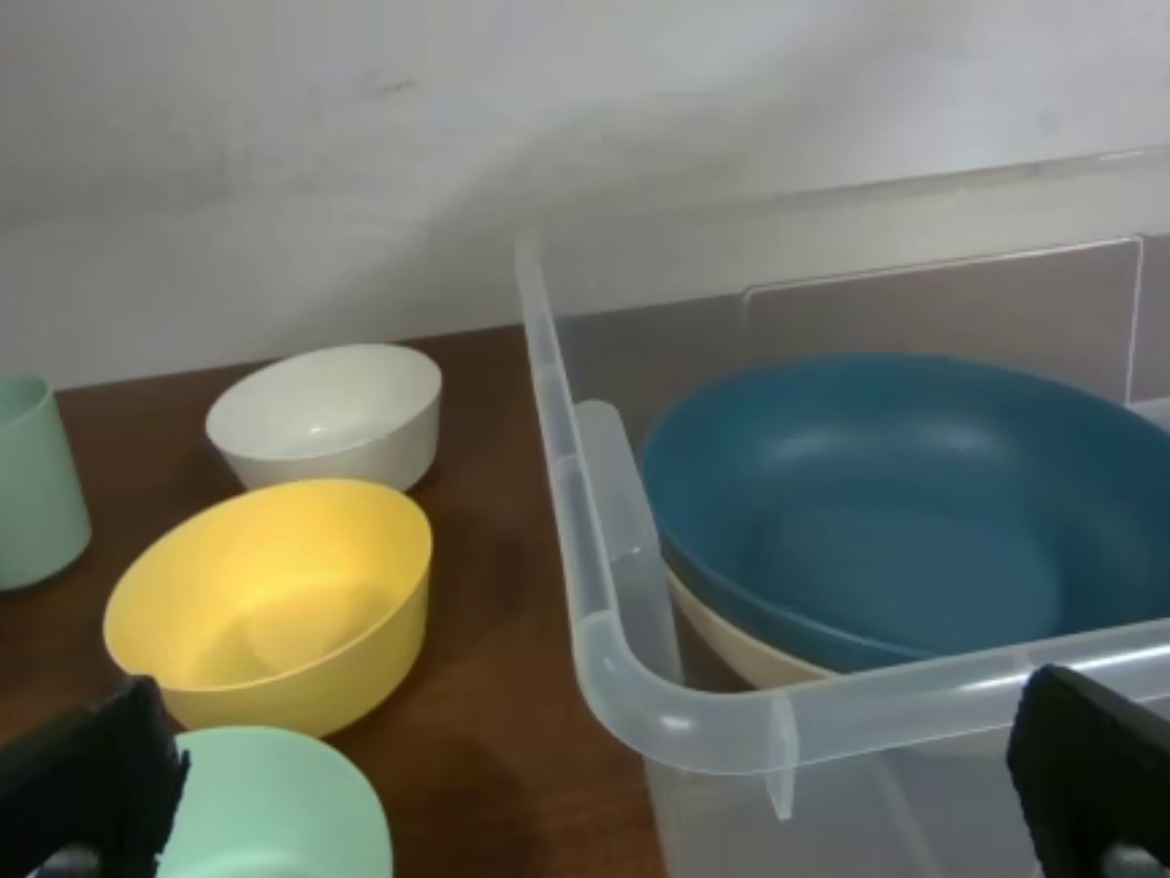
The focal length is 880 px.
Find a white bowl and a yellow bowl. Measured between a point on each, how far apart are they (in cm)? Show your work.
White bowl: at (326, 415), depth ≈ 49.9 cm
Yellow bowl: at (266, 608), depth ≈ 37.3 cm
Difference across the image ≈ 8.2 cm
Depth difference = 49.9 - 37.3 = 12.6 cm
Distance = sqrt(difference across the image^2 + depth difference^2) = sqrt(8.2^2 + 12.6^2) = 15.0 cm
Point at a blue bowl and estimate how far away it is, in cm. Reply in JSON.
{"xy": [922, 505], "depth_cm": 36.5}
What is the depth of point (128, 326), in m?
0.604
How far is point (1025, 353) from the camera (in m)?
0.426
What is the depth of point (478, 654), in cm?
34.6
